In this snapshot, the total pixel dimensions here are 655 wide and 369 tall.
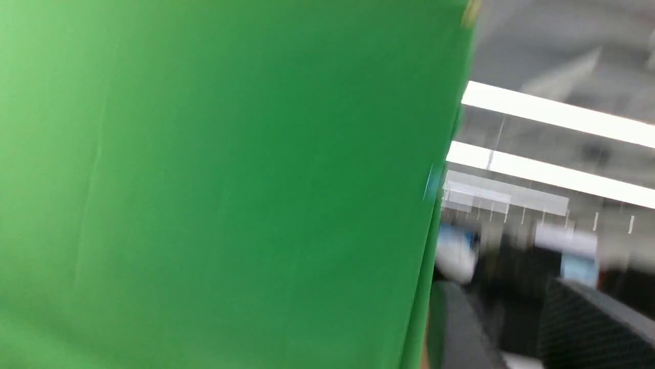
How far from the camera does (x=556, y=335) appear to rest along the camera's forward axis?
0.108m

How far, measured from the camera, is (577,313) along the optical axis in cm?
9.8

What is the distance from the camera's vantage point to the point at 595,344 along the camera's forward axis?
0.092 metres
